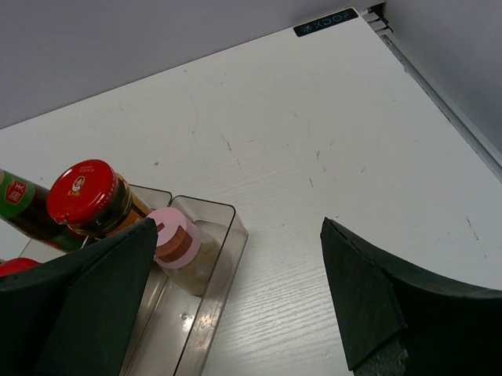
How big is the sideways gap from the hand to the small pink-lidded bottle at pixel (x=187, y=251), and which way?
1.9 inches to the left.
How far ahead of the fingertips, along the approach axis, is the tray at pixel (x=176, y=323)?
About 0.6 inches.
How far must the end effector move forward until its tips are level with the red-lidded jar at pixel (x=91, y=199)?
About 3.0 inches.
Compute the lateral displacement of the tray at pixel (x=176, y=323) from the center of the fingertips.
2.9 inches to the left.
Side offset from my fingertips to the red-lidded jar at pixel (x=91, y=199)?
5.1 inches to the left.
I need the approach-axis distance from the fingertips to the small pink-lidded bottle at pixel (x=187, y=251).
About 1.8 inches.
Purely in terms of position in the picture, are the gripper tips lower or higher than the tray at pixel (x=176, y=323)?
Higher.
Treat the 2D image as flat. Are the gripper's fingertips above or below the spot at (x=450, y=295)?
Above.
